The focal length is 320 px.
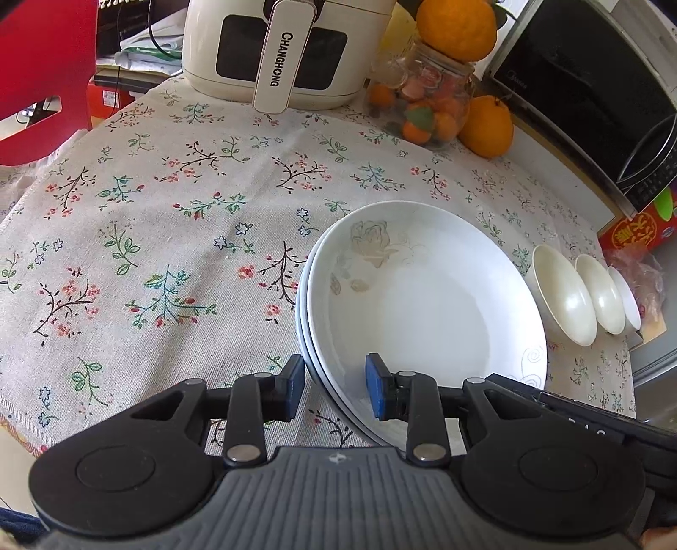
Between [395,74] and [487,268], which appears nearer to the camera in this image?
[487,268]

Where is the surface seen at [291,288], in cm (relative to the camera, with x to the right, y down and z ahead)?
(-2.8, 0.1, 20.1)

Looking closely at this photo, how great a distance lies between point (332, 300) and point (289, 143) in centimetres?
18.0

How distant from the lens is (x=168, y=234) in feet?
0.622

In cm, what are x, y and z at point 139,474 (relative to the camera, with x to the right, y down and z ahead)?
(-3.9, 3.7, 4.5)

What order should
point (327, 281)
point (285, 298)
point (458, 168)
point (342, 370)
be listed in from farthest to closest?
point (458, 168) → point (285, 298) → point (327, 281) → point (342, 370)

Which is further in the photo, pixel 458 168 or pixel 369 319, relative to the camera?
pixel 458 168

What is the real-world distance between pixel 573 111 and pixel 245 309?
1.847 ft

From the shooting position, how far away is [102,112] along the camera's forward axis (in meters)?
0.603

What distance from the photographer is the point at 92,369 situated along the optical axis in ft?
0.435

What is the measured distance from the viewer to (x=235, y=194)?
0.732 feet

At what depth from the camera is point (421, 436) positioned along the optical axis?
6.6 centimetres

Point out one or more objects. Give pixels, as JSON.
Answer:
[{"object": "microwave", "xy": [593, 93]}]

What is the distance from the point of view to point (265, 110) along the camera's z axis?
0.249 metres

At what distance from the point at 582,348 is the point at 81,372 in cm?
46.5

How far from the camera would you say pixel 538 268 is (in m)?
0.279

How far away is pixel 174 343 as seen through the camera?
15.9cm

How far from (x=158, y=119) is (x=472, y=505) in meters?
0.349
